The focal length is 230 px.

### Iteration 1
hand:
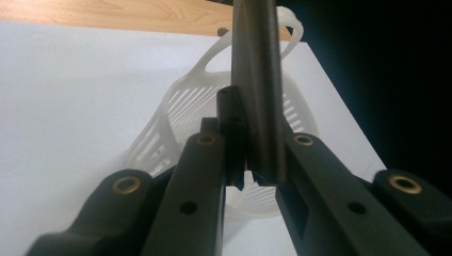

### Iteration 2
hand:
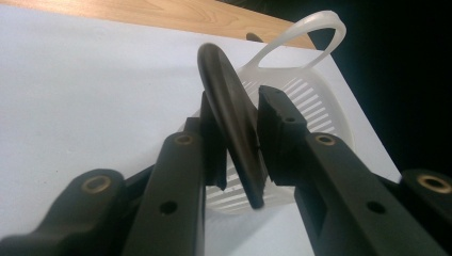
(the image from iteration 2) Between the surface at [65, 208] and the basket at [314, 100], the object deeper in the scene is the basket at [314, 100].
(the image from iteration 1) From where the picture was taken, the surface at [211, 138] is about 84 millimeters away.
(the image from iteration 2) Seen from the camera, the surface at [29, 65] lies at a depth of 160 millimeters.
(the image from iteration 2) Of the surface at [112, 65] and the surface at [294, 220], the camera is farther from the surface at [294, 220].
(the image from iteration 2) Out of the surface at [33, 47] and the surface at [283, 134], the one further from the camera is the surface at [33, 47].
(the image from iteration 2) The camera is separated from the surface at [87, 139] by 162 millimeters.
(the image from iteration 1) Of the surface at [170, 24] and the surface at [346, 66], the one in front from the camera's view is the surface at [170, 24].
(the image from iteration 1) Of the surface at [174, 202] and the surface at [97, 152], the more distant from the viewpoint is the surface at [97, 152].
